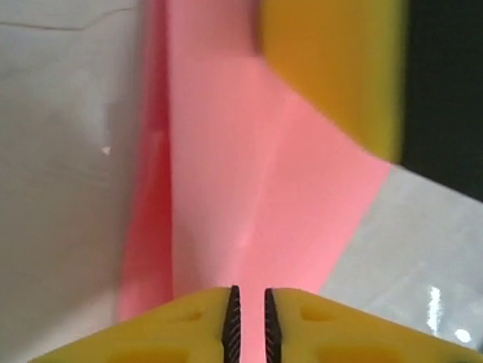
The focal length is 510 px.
Input: Give the end-effector-frame move to the pink paper near (255, 160), all three parts. Answer in millimetres. Roughly is fine. Use a full sentence.
Output: Travel 1 millimeter to the right, 12 millimeters up and 35 millimeters forward.
